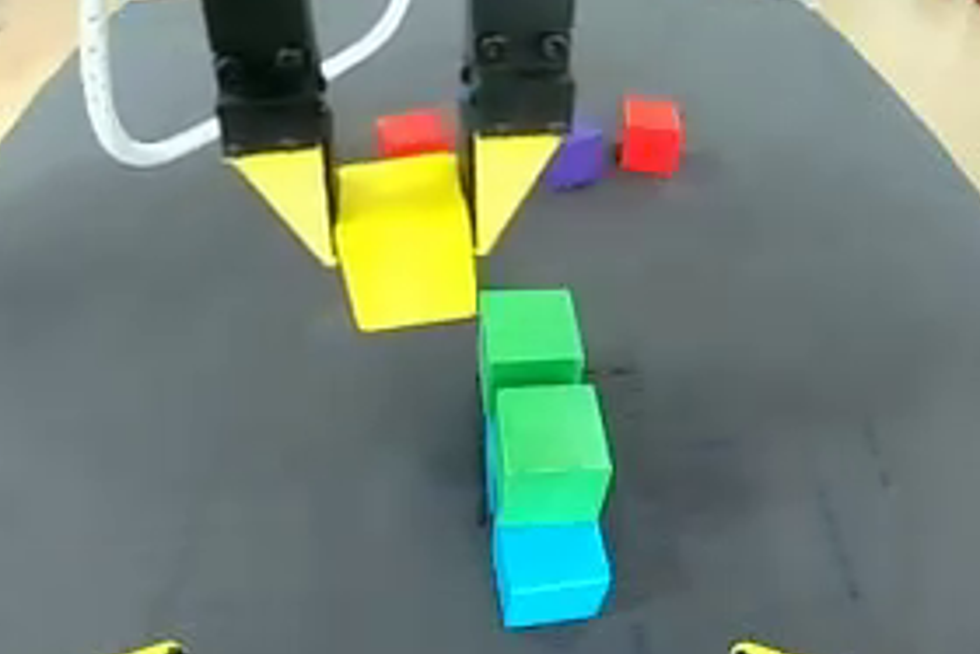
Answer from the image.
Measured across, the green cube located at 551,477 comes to 3.0 cm.
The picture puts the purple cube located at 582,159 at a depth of 36.7 cm.
